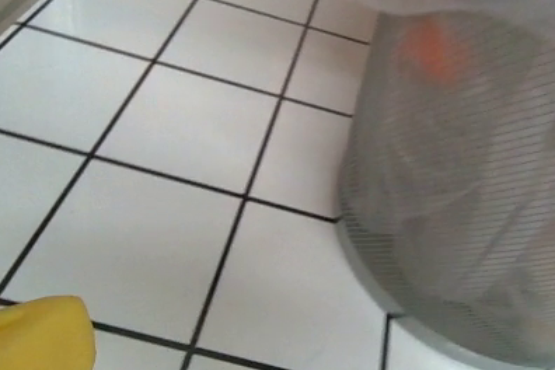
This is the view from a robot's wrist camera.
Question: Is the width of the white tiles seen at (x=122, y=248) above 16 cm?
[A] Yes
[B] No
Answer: [B] No

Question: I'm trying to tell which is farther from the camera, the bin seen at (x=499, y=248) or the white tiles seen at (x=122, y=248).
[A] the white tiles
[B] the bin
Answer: [A] the white tiles

